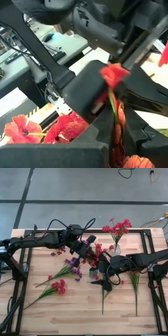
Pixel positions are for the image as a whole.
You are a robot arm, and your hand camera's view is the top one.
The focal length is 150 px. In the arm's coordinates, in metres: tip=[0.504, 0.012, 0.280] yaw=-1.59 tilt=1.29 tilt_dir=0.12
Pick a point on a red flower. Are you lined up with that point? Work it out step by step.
Red flower: pixel (114, 75)
Spot straight below the gripper: (115, 111)
Offset right in the image ≈ 0.010 m
Offset up in the image ≈ 0.009 m
Image right, in the arm's axes = (cos(yaw), sin(yaw)) = (cos(-1.59), sin(-1.59)) = (-0.019, -1.000)
Image up, in the arm's axes = (-sin(yaw), cos(yaw)) = (1.000, -0.019)
Move = offset right * image right + offset up * image up = 0.010 * (-0.019, -1.000) + 0.009 * (1.000, -0.019) = (0.009, -0.010) m
New position = tip + move = (0.504, 0.012) + (0.009, -0.010) = (0.513, 0.002) m
Distance to move = sqrt(0.009^2 + (-0.010)^2) = 0.013 m
Lined up (within 0.02 m)? 0.013 < 0.02, so yes
